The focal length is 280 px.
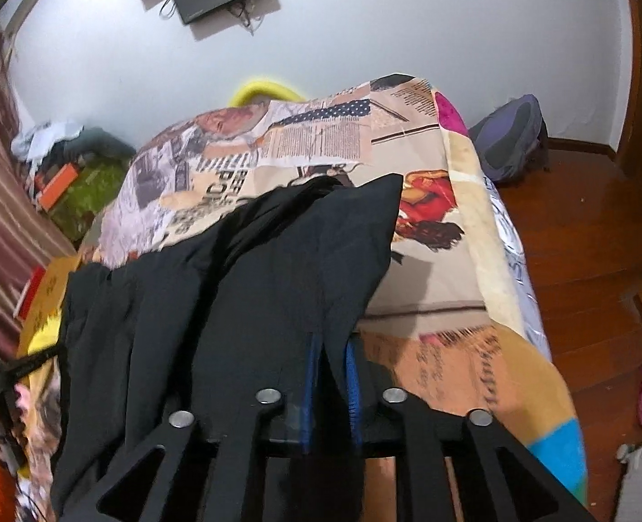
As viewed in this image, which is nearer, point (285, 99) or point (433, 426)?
point (433, 426)

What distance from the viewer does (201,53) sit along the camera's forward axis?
3.097 feet

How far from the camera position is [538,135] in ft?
2.719

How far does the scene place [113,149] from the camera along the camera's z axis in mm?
1196

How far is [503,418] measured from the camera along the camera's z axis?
0.131 m

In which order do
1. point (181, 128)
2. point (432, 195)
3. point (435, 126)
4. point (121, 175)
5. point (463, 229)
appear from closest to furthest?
point (463, 229) → point (432, 195) → point (435, 126) → point (181, 128) → point (121, 175)

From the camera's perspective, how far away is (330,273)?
0.152 metres

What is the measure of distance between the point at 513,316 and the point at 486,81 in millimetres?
1285

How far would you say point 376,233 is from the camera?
159 mm

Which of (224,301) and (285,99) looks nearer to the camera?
(224,301)

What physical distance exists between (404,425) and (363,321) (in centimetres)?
13.4

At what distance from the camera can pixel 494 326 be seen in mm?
200

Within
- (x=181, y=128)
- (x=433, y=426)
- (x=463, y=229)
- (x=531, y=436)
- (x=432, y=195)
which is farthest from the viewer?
(x=181, y=128)

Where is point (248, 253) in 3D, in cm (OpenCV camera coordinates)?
(-5.5, -0.6, 20.8)

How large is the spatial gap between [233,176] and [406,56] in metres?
1.013

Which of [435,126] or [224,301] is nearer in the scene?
[224,301]

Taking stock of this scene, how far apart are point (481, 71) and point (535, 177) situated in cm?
56.1

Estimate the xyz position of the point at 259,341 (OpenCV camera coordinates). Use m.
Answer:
(-0.039, 0.050, 0.167)

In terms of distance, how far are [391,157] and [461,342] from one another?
338mm

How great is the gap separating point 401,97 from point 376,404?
553 mm

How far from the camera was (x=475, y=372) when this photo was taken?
0.160 metres

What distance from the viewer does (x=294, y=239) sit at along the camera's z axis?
194mm

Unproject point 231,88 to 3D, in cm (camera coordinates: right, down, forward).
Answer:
(-42.9, -82.9, 110.8)
